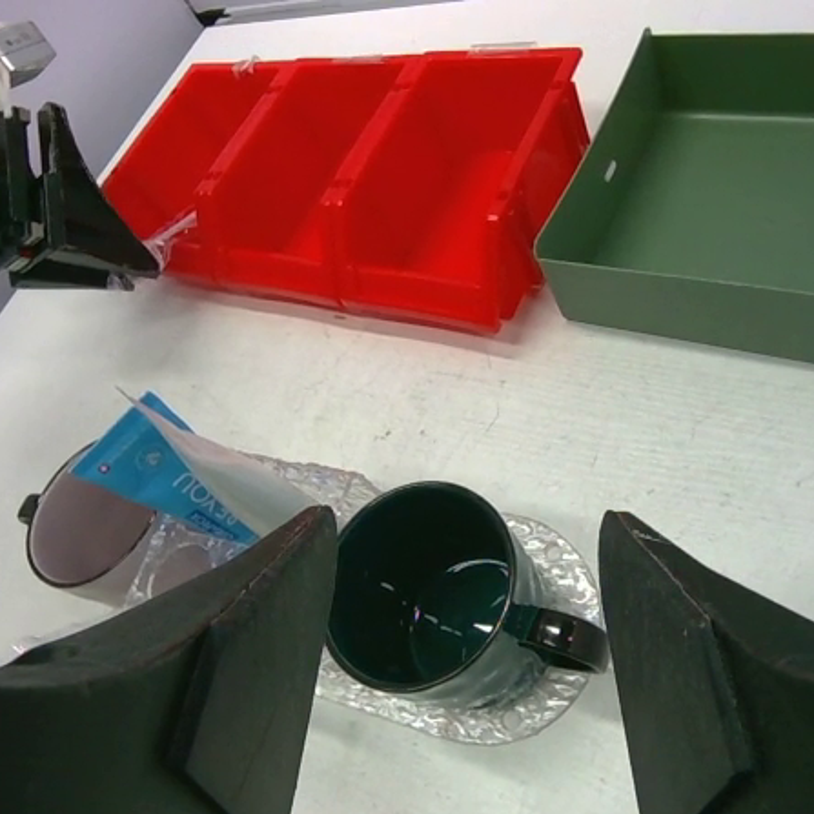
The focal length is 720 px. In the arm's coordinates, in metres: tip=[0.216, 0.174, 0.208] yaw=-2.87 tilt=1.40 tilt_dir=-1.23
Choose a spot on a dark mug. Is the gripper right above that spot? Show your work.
Dark mug: pixel (439, 618)
Where the gripper would land: (640, 698)
Gap right in the picture ≈ -0.096 m
Gap up in the picture ≈ 0.043 m
Picture right, in the arm's axes = (cos(yaw), sin(yaw)) = (cos(-2.87), sin(-2.87)) = (-0.963, -0.268)
Picture up, in the arm's axes = (-sin(yaw), cos(yaw)) = (0.268, -0.963)
Move = gap right · picture right + gap up · picture up = -0.096 · (-0.963, -0.268) + 0.043 · (0.268, -0.963) = (0.104, -0.016) m
Goal = tip + move = (0.216, 0.174) + (0.104, -0.016) = (0.320, 0.158) m
Distance to move = √(0.104² + (-0.016)²) = 0.105 m
Lined up (within 0.02 m)? 0.105 ≥ 0.02, so no
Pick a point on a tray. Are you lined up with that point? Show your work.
Tray: pixel (767, 199)
Where the gripper would land: (640, 698)
Gap right in the picture ≈ 0.108 m
Gap up in the picture ≈ 0.279 m
Picture right, in the arm's axes = (cos(yaw), sin(yaw)) = (cos(-2.87), sin(-2.87)) = (-0.963, -0.268)
Picture up, in the arm's axes = (-sin(yaw), cos(yaw)) = (0.268, -0.963)
Move = gap right · picture right + gap up · picture up = 0.108 · (-0.963, -0.268) + 0.279 · (0.268, -0.963) = (-0.029, -0.298) m
Goal = tip + move = (0.216, 0.174) + (-0.029, -0.298) = (0.187, -0.124) m
Distance to move = √((-0.029)² + (-0.298)²) = 0.299 m
Lined up (within 0.02 m)? 0.299 ≥ 0.02, so no
